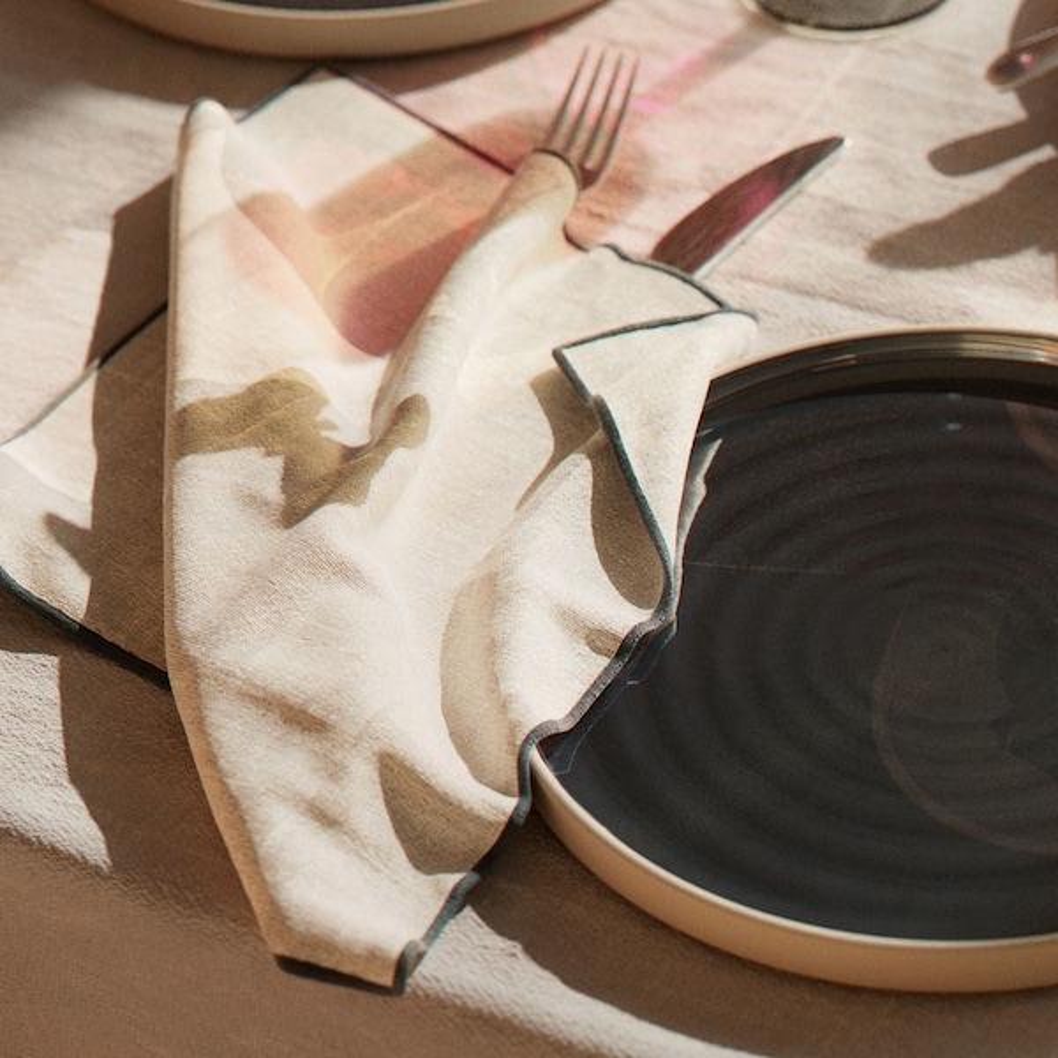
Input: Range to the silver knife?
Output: 61.1 cm
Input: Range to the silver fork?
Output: 67.6 cm
